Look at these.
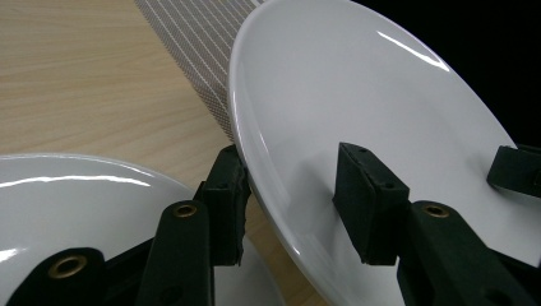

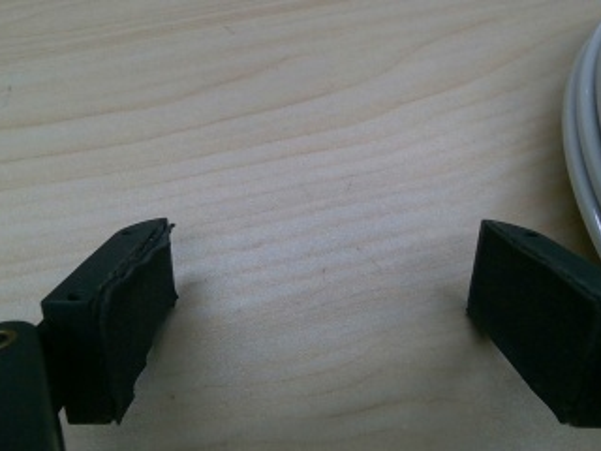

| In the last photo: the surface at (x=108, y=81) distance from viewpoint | 5.5 in. |
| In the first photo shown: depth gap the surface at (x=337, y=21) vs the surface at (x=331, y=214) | 2.9 in. |
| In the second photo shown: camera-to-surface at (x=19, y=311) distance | 4.0 in. |
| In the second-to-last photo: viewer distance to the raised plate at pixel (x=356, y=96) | 6.4 in. |
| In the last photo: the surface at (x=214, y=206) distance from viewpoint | 4.6 in. |
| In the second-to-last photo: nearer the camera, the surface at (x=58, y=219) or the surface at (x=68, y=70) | The surface at (x=58, y=219). |
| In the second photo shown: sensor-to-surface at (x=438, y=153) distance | 5.0 in. |
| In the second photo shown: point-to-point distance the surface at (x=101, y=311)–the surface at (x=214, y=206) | 2.2 in. |
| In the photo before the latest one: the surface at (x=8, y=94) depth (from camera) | 6.6 in. |
